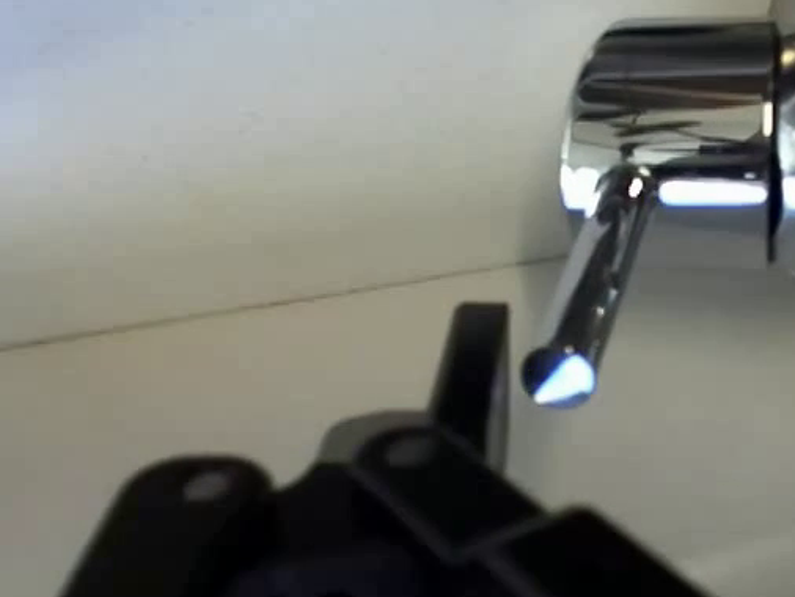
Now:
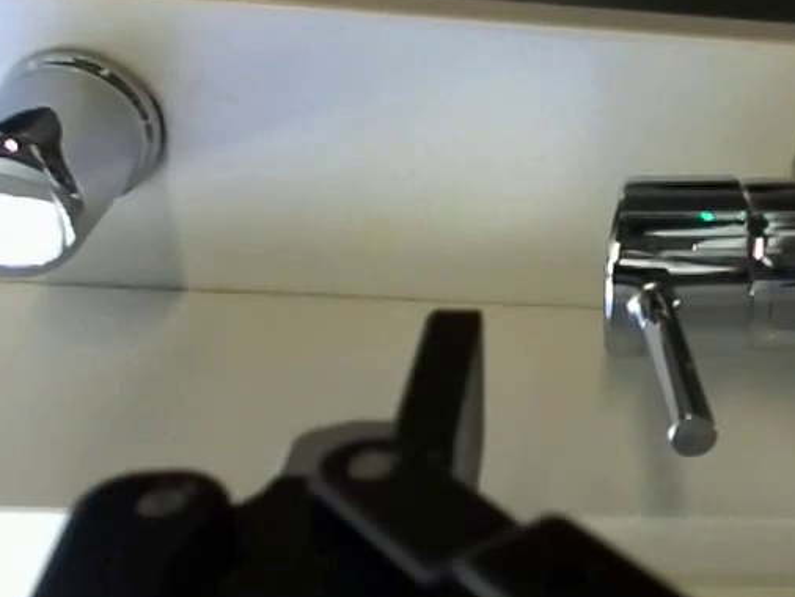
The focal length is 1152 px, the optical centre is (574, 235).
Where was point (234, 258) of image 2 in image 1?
out of view
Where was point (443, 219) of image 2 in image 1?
[306, 178]
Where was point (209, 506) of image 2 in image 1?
on the gripper
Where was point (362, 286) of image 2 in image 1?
[198, 301]
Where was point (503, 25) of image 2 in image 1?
out of view
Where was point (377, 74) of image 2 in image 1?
out of view
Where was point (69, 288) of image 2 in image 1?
out of view
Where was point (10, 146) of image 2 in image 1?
out of view
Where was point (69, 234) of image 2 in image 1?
out of view
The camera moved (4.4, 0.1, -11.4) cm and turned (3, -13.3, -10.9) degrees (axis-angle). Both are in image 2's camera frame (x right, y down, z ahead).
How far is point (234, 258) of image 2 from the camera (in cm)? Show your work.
In image 1: out of view, so can't triangulate
Estimated depth ≈ 36.8 cm
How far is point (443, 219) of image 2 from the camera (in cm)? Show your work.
In image 1: (306, 178)
Lens distortion: small
With the camera's turn undone = (306, 178) rotated by (-3, 13.3, 10.9) degrees = (586, 216)
Shift in x = 586 - 443 = 143 px
Pixels from centre = 586 - 574 = 12 px
Depth = (focal length * move right - pixels from centre * move ahead) / shift = (1152 * 4.4 - 12 * (-11.4)) / 143 = (5068.8 - (-136.8)) / 143 = 5205.6 / 143 = 36.4 cm
